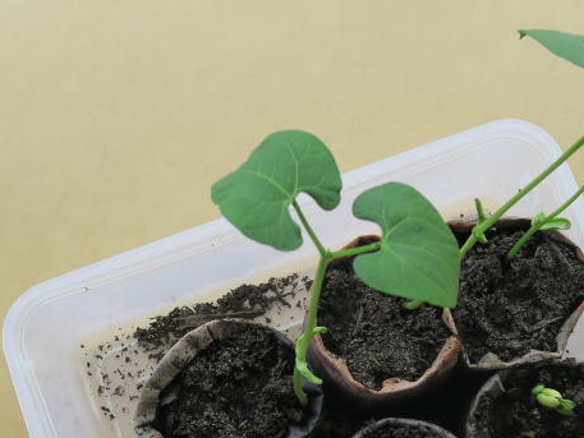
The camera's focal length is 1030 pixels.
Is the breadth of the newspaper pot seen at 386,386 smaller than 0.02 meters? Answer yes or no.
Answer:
No
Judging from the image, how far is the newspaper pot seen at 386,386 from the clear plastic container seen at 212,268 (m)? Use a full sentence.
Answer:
Going straight from the newspaper pot seen at 386,386 to the clear plastic container seen at 212,268 covers 0.102 meters.
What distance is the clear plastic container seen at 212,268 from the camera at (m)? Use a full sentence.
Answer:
The z-distance from the camera to the clear plastic container seen at 212,268 is 0.419 meters.
